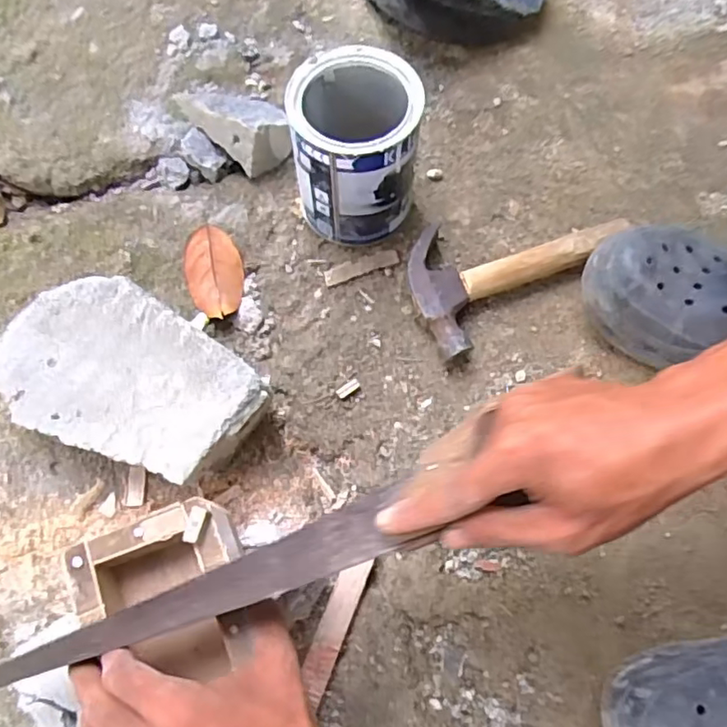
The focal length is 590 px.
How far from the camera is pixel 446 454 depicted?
0.351m

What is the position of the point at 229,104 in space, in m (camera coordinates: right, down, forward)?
(-0.135, -0.257, 0.607)

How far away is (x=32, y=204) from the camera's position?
2.132ft

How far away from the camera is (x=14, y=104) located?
657 millimetres

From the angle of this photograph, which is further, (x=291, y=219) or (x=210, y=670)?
(x=291, y=219)

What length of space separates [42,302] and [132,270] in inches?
4.43

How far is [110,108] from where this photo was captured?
655mm

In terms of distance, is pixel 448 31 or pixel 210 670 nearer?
pixel 210 670

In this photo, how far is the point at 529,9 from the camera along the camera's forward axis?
0.674 metres

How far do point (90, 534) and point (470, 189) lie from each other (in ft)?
1.588

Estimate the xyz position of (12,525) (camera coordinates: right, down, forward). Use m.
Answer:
(-0.295, 0.137, 0.487)

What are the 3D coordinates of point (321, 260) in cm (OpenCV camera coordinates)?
(-4.1, -10.0, 58.5)

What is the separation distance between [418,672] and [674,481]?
0.301 m

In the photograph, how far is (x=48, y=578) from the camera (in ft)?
1.559

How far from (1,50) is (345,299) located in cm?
49.2

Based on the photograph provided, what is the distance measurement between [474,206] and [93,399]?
1.321ft

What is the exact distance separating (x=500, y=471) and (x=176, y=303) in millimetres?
394

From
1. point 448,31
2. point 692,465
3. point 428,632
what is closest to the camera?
point 692,465

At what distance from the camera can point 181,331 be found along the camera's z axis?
473mm

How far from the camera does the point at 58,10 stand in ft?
2.321

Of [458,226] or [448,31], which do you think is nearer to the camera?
[458,226]

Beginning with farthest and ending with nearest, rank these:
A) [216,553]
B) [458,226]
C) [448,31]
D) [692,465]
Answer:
[448,31]
[458,226]
[216,553]
[692,465]

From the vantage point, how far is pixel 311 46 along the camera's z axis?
68.4 cm
